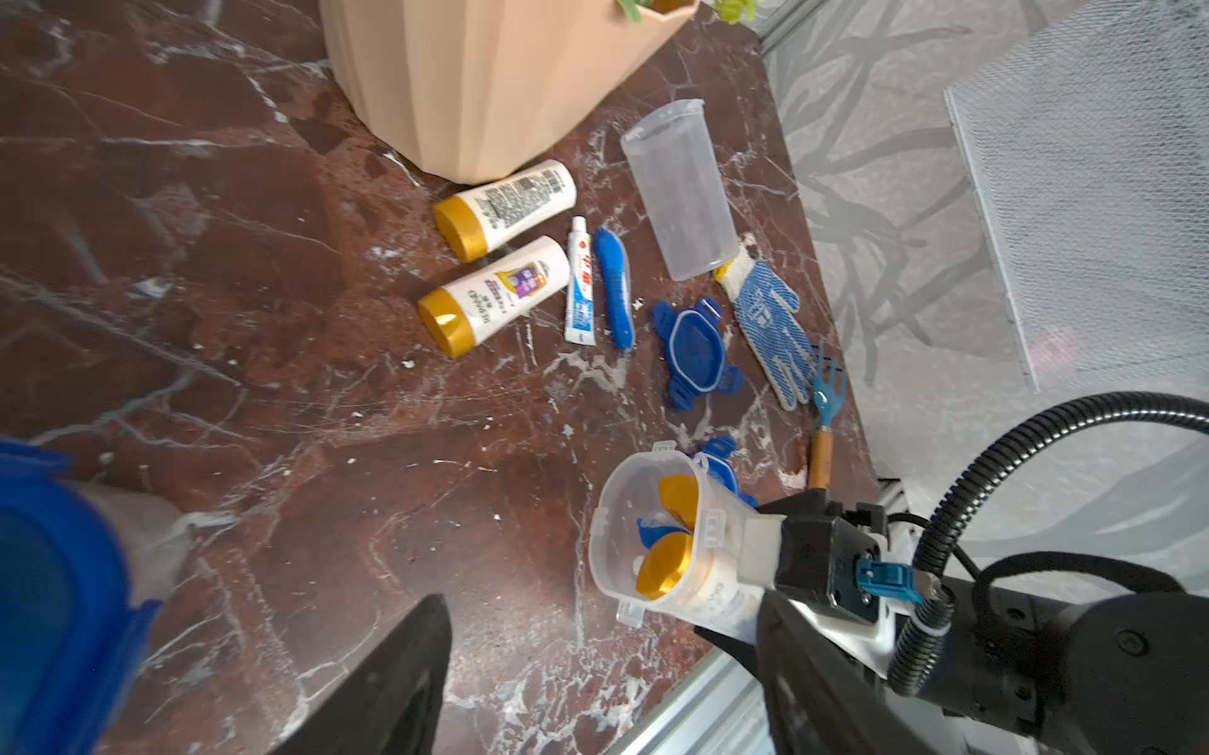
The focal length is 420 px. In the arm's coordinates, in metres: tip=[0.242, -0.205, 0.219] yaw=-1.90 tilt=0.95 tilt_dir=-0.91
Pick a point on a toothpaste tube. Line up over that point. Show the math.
Toothpaste tube: pixel (577, 334)
Spot straight below the gripper: (392, 547)
Gap right in the picture ≈ 0.122 m
Gap up in the picture ≈ 0.151 m
Picture right, in the arm's axes = (cos(yaw), sin(yaw)) = (cos(-1.90), sin(-1.90)) = (-0.323, -0.946)
Picture up, in the arm's axes = (-sin(yaw), cos(yaw)) = (0.946, -0.323)
Move = gap right × picture right + gap up × picture up = 0.122 × (-0.323, -0.946) + 0.151 × (0.946, -0.323) = (0.103, -0.164) m
Target = tip + move = (0.242, -0.205) + (0.103, -0.164) = (0.345, -0.369) m
Distance to move = √(0.103² + (-0.164)²) = 0.194 m
Lined up before the move (within 0.02 m)? 0.194 ≥ 0.02, so no
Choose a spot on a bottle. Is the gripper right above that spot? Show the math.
Bottle: pixel (485, 300)
Spot straight below the gripper: (392, 547)
Gap right in the picture ≈ 0.035 m
Gap up in the picture ≈ 0.149 m
Picture right, in the arm's axes = (cos(yaw), sin(yaw)) = (cos(-1.90), sin(-1.90)) = (-0.323, -0.946)
Picture up, in the arm's axes = (-sin(yaw), cos(yaw)) = (0.946, -0.323)
Move = gap right × picture right + gap up × picture up = 0.035 × (-0.323, -0.946) + 0.149 × (0.946, -0.323) = (0.130, -0.081) m
Target = tip + move = (0.242, -0.205) + (0.130, -0.081) = (0.372, -0.286) m
Distance to move = √(0.130² + (-0.081)²) = 0.153 m
Lined up (within 0.02 m)? 0.153 ≥ 0.02, so no
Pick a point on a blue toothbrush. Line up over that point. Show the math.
Blue toothbrush: pixel (611, 253)
Spot straight below the gripper: (392, 547)
Gap right in the picture ≈ 0.150 m
Gap up in the picture ≈ 0.228 m
Picture right, in the arm's axes = (cos(yaw), sin(yaw)) = (cos(-1.90), sin(-1.90)) = (-0.323, -0.946)
Picture up, in the arm's axes = (-sin(yaw), cos(yaw)) = (0.946, -0.323)
Move = gap right × picture right + gap up × picture up = 0.150 × (-0.323, -0.946) + 0.228 × (0.946, -0.323) = (0.167, -0.216) m
Target = tip + move = (0.242, -0.205) + (0.167, -0.216) = (0.409, -0.421) m
Distance to move = √(0.167² + (-0.216)²) = 0.273 m
Lined up before the move (within 0.02 m)? 0.273 ≥ 0.02, so no
